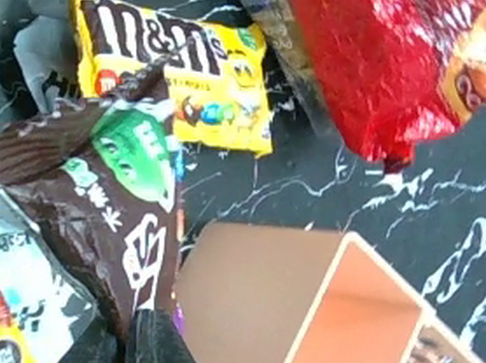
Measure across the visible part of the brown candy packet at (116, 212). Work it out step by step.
Physical size: about 4.4 cm
Edge pixels: (70, 102), (158, 309)
Size in pixels = sqrt((158 - 70)^2 + (309 - 102)^2) = 225 px
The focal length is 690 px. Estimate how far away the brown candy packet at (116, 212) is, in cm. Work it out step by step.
Distance from the camera = focal length * physical size / size in pixels = 690 * 4.4 / 225 = 13.5 cm
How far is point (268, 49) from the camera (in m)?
0.346
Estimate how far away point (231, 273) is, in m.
0.299
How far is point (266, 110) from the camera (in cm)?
31.9
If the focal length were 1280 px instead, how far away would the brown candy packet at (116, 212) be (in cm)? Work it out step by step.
Distance from the camera = focal length * physical size / size in pixels = 1280 * 4.4 / 225 = 25.0 cm
